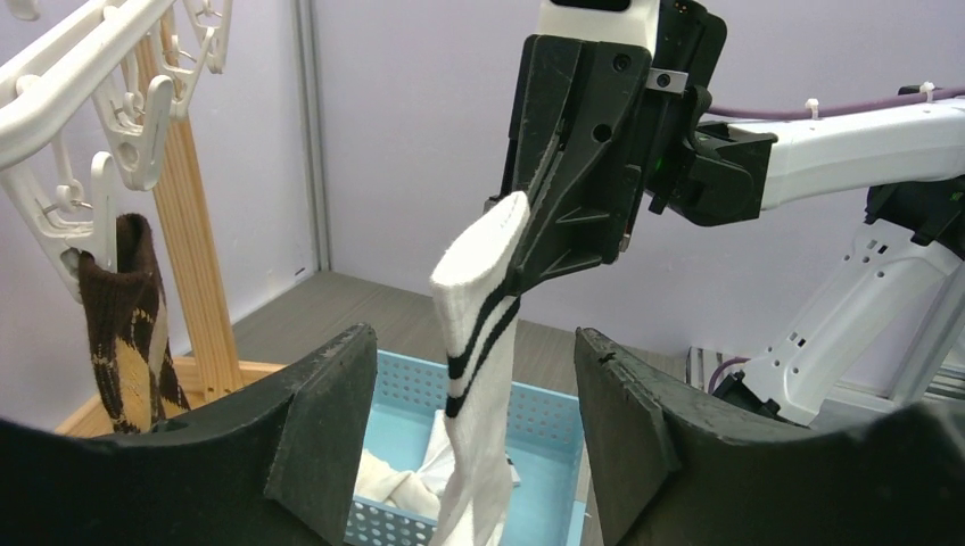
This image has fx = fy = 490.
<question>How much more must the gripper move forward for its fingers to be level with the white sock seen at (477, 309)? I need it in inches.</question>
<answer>0.3 in</answer>
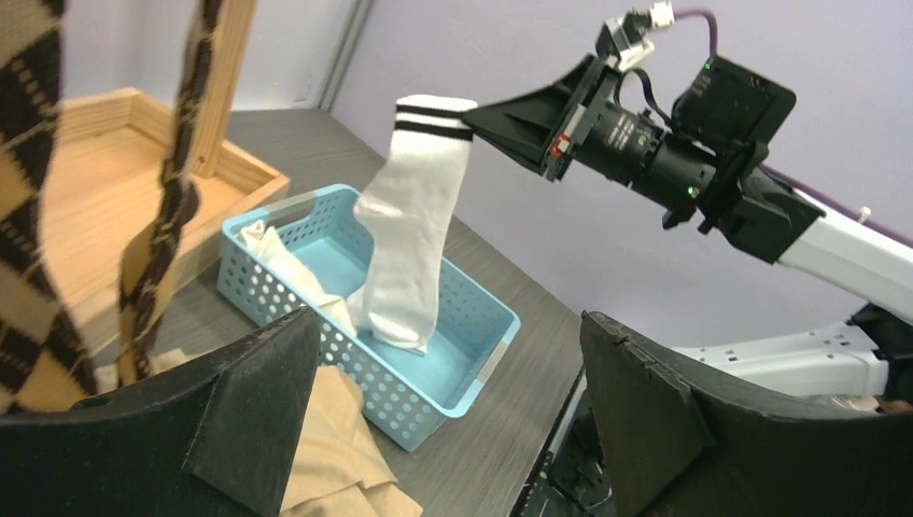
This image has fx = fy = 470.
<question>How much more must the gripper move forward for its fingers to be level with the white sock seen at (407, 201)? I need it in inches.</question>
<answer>8.8 in</answer>
